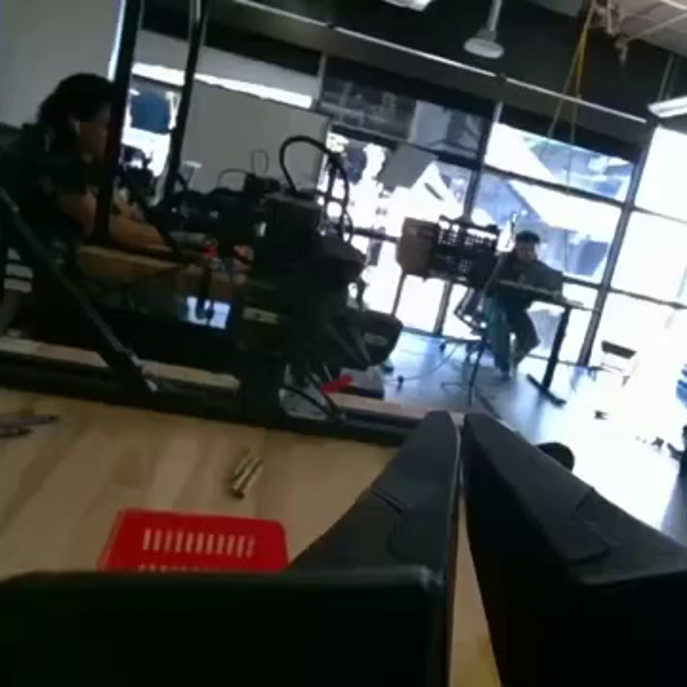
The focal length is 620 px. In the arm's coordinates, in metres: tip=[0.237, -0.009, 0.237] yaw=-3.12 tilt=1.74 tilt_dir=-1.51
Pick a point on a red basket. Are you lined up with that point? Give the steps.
Red basket: pixel (163, 542)
Where the gripper would land if it went straight down: below the image
Error right in the image ~ -0.131 m
Error up in the image ~ 0.289 m
Image right, in the arm's axes = (cos(yaw), sin(yaw)) = (cos(-3.12), sin(-3.12)) = (-1.000, -0.022)
Image up, in the arm's axes = (-sin(yaw), cos(yaw)) = (0.022, -1.000)
Move = error right * image right + error up * image up = -0.131 * (-1.000, -0.022) + 0.289 * (0.022, -1.000) = (0.137, -0.286) m
Target = tip + move = (0.237, -0.009) + (0.137, -0.286) = (0.374, -0.295) m
Distance to move = sqrt(0.137**2 + (-0.286)**2) = 0.317 m
Lined up (within 0.02 m)? 0.317 >= 0.02, so no
